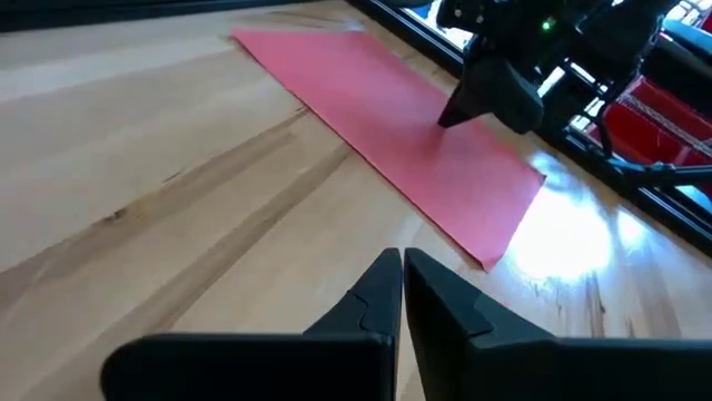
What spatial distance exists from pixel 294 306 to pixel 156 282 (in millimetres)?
63

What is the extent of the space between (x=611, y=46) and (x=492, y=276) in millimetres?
360

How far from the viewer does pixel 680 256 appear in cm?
46.7

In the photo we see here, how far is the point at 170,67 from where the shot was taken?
10.12 inches

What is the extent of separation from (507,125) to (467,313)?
270 millimetres

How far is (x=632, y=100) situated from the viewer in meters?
1.91

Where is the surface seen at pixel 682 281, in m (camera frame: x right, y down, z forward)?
(0.378, 0.090, 0.417)

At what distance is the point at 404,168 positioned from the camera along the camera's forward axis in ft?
1.00

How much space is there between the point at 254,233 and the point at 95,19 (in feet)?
0.67

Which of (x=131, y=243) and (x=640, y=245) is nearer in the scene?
(x=131, y=243)

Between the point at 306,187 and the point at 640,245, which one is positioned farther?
the point at 640,245

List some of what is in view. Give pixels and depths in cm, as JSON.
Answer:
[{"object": "red sheet", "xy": [388, 123], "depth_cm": 34.6}]

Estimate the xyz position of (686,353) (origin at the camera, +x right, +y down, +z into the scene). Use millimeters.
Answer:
(32, 15, 35)

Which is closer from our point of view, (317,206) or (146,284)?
(146,284)

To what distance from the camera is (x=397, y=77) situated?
0.43 metres

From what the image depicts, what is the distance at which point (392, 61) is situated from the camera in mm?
458

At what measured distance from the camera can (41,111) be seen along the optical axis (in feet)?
0.61

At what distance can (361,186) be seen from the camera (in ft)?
0.87
